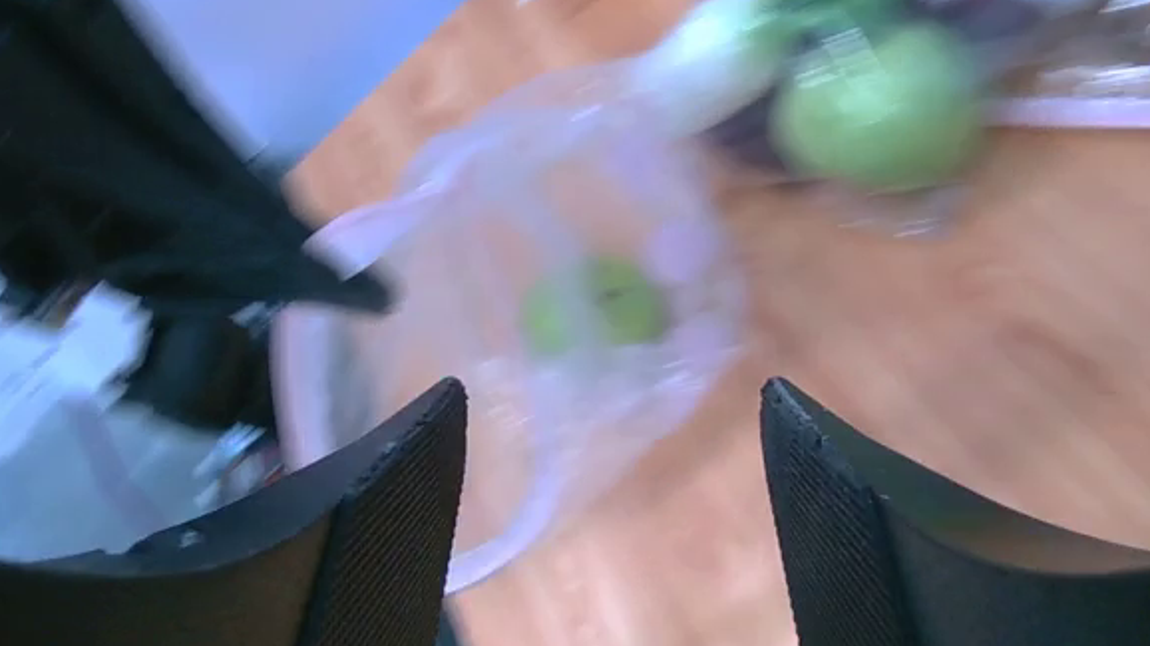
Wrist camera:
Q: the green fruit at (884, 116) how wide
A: 100mm
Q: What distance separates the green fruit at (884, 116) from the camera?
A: 360mm
